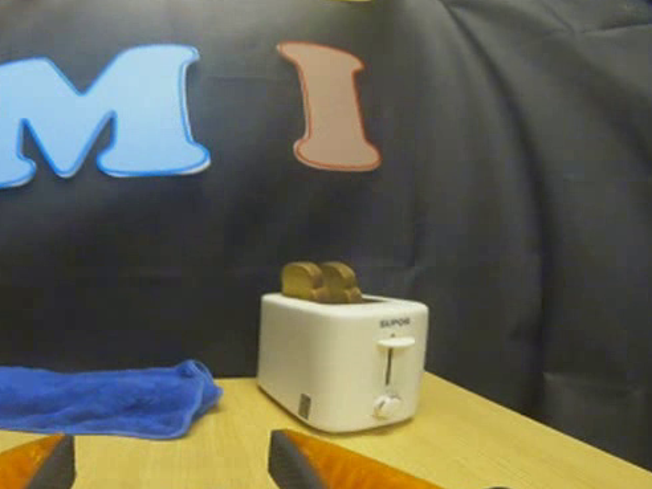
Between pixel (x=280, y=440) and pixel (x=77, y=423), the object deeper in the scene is pixel (x=77, y=423).
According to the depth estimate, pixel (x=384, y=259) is 0.67 m from the camera.
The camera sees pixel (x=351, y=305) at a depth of 0.44 m.
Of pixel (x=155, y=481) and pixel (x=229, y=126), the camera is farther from pixel (x=229, y=126).
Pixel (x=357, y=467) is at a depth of 0.12 m.
